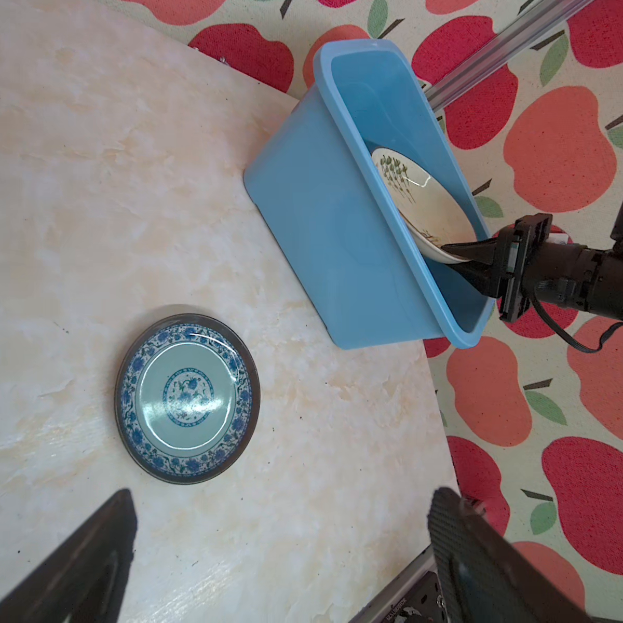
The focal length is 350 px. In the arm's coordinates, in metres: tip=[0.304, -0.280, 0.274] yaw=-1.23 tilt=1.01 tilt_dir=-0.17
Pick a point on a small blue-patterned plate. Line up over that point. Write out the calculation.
Small blue-patterned plate: pixel (186, 390)
Spot straight below the gripper: (84, 470)
Error right in the picture: about 0.080 m
Error up in the picture: about 0.066 m
Picture right, in the arm's axes = (cos(yaw), sin(yaw)) = (cos(-1.23), sin(-1.23)) = (0.334, -0.942)
Picture up, in the arm's axes = (-sin(yaw), cos(yaw)) = (0.942, 0.334)
Move = error right * picture right + error up * picture up = 0.080 * (0.334, -0.942) + 0.066 * (0.942, 0.334) = (0.089, -0.053) m
Goal = tip + move = (0.304, -0.280) + (0.089, -0.053) = (0.393, -0.333) m
Length of the move = sqrt(0.089^2 + (-0.053)^2) = 0.104 m
Lined up already (within 0.02 m)? 0.104 >= 0.02, so no
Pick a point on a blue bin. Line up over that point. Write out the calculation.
Blue bin: pixel (383, 295)
Spot straight below the gripper: (84, 470)
Error right in the picture: about 0.262 m
Error up in the picture: about 0.170 m
Picture right, in the arm's axes = (cos(yaw), sin(yaw)) = (cos(-1.23), sin(-1.23)) = (0.334, -0.942)
Picture up, in the arm's axes = (-sin(yaw), cos(yaw)) = (0.942, 0.334)
Move = error right * picture right + error up * picture up = 0.262 * (0.334, -0.942) + 0.170 * (0.942, 0.334) = (0.248, -0.190) m
Goal = tip + move = (0.304, -0.280) + (0.248, -0.190) = (0.552, -0.470) m
Length of the move = sqrt(0.248^2 + (-0.190)^2) = 0.312 m
Lined up already (within 0.02 m)? 0.312 >= 0.02, so no
